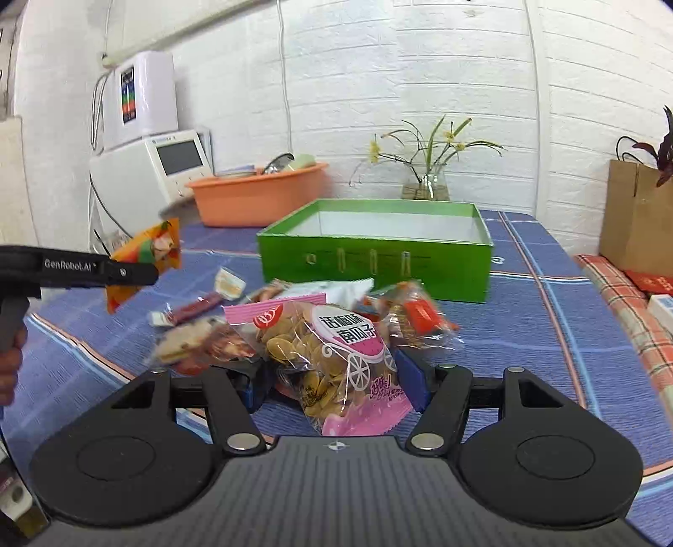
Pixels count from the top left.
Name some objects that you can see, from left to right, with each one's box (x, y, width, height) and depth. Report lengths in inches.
white appliance: [90, 130, 122, 104], 30.3 in
white appliance: [102, 51, 76, 100], 26.8 in
orange plastic basin: [187, 163, 142, 64], 25.0 in
clear red snack package: [241, 301, 171, 135], 4.5 in
green box: [257, 199, 236, 103], 12.3 in
glass flower vase: [401, 164, 49, 37], 25.6 in

